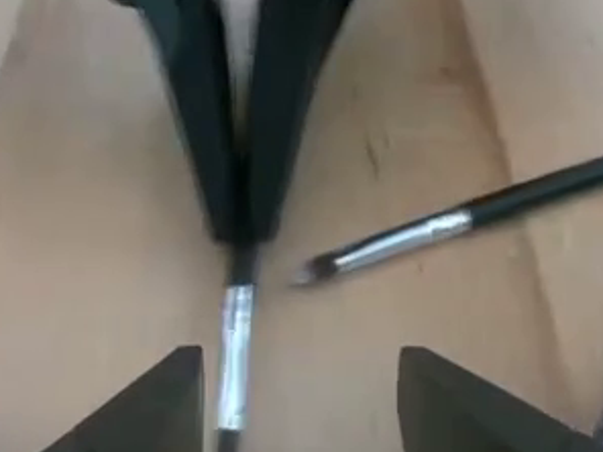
Please determine how far apart pixel (573,220) and pixel (280,157) are. (in inches) Answer: 2.6
At what distance from the camera does pixel (432,208) appear? (in inches) Answer: 6.0
How far is pixel (137,231) from where the picture was taken? (in inches) Answer: 6.1
